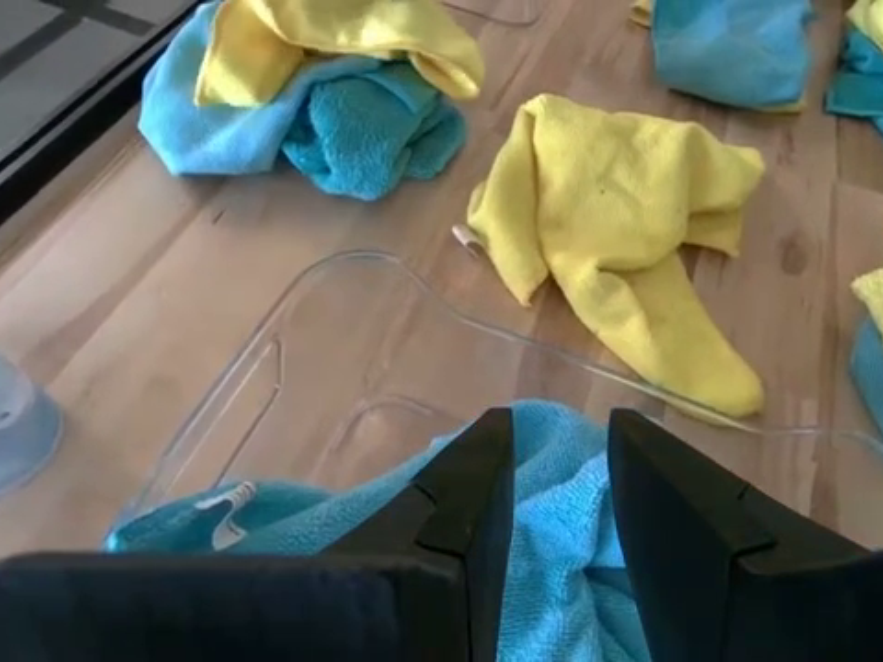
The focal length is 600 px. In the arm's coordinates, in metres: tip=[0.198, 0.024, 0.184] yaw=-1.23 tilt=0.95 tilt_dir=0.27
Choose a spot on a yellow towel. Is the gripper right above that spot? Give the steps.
Yellow towel: at (613, 186)
Going straight down, the gripper lands at: (493, 618)
Gap right in the image: about 0.069 m
Gap up in the image: about 0.247 m
Image right, in the arm's axes = (cos(yaw), sin(yaw)) = (cos(-1.23), sin(-1.23)) = (0.334, -0.942)
Image up, in the arm's axes = (-sin(yaw), cos(yaw)) = (0.942, 0.334)
Move = gap right * image right + gap up * image up = 0.069 * (0.334, -0.942) + 0.247 * (0.942, 0.334) = (0.256, 0.018) m
New position = tip + move = (0.198, 0.024) + (0.256, 0.018) = (0.454, 0.042) m
Length of the move = sqrt(0.256^2 + 0.018^2) = 0.257 m
Lined up (within 0.02 m)? 0.257 >= 0.02, so no
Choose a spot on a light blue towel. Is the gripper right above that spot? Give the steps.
Light blue towel: at (569, 607)
Going straight down, the gripper lands at: (493, 618)
Gap right in the image: about 0.027 m
Gap up in the image: about -0.003 m
Image right, in the arm's axes = (cos(yaw), sin(yaw)) = (cos(-1.23), sin(-1.23)) = (0.334, -0.942)
Image up, in the arm's axes = (-sin(yaw), cos(yaw)) = (0.942, 0.334)
Move = gap right * image right + gap up * image up = 0.027 * (0.334, -0.942) + (-0.003) * (0.942, 0.334) = (0.006, -0.026) m
New position = tip + move = (0.198, 0.024) + (0.006, -0.026) = (0.204, -0.002) m
Length of the move = sqrt(0.006^2 + (-0.026)^2) = 0.027 m
Lined up (within 0.02 m)? 0.027 >= 0.02, so no
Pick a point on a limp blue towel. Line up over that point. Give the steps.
Limp blue towel: at (376, 135)
Going straight down, the gripper lands at: (493, 618)
Gap right in the image: about -0.081 m
Gap up in the image: about 0.260 m
Image right, in the arm's axes = (cos(yaw), sin(yaw)) = (cos(-1.23), sin(-1.23)) = (0.334, -0.942)
Image up, in the arm's axes = (-sin(yaw), cos(yaw)) = (0.942, 0.334)
Move = gap right * image right + gap up * image up = -0.081 * (0.334, -0.942) + 0.260 * (0.942, 0.334) = (0.218, 0.163) m
New position = tip + move = (0.198, 0.024) + (0.218, 0.163) = (0.416, 0.187) m
Length of the move = sqrt(0.218^2 + 0.163^2) = 0.272 m
Lined up to begin with (within 0.02 m)? 0.272 >= 0.02, so no
